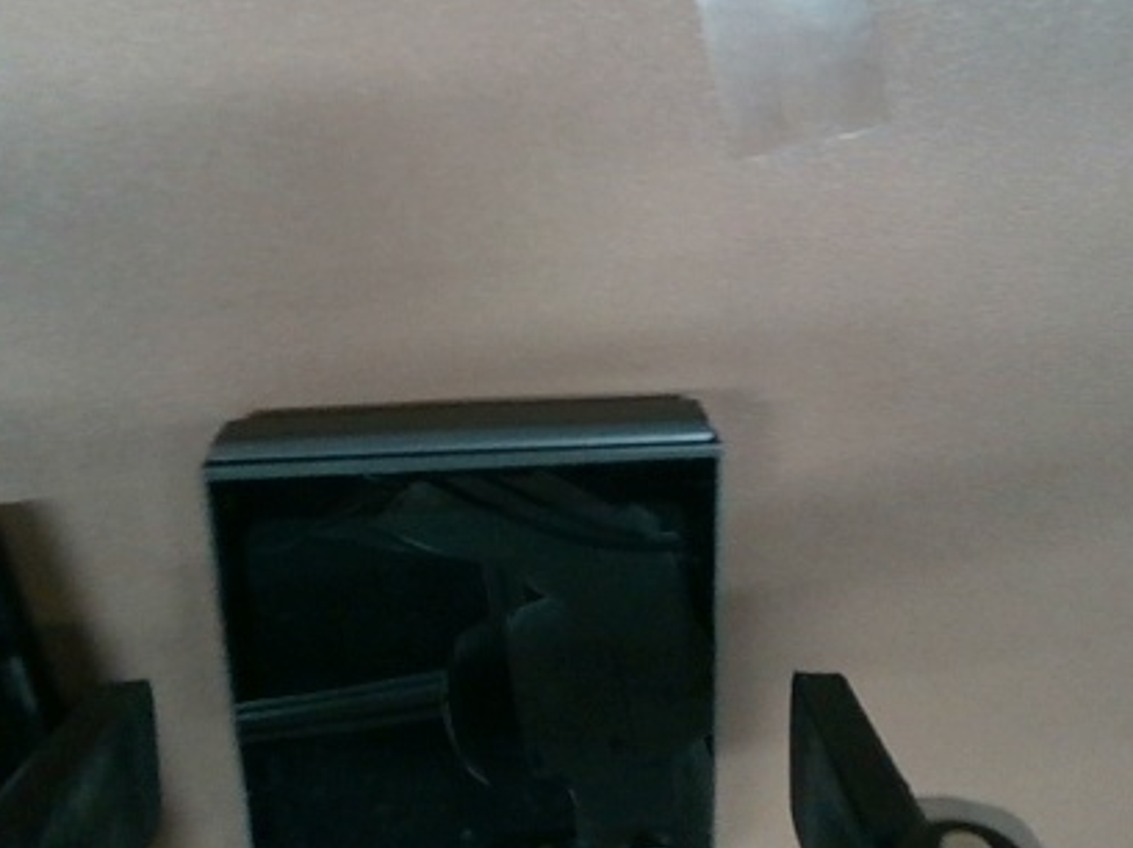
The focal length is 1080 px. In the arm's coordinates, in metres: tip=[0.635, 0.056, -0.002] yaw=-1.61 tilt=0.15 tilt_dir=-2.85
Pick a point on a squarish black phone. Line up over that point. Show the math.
Squarish black phone: at (464, 663)
Going straight down, the gripper lands at: (478, 698)
Offset right in the picture ≈ -0.001 m
Offset up in the picture ≈ 0.011 m
Picture right, in the arm's axes = (cos(yaw), sin(yaw)) = (cos(-1.61), sin(-1.61)) = (-0.039, -0.999)
Picture up, in the arm's axes = (-sin(yaw), cos(yaw)) = (0.999, -0.039)
Move = offset right · picture right + offset up · picture up = -0.001 · (-0.039, -0.999) + 0.011 · (0.999, -0.039) = (0.011, 0.001) m
Goal = tip + move = (0.635, 0.056) + (0.011, 0.001) = (0.646, 0.057) m
Length of the move = √(0.011² + 0.001²) = 0.011 m
Lined up before moving (within 0.02 m)? 0.011 < 0.02, so yes
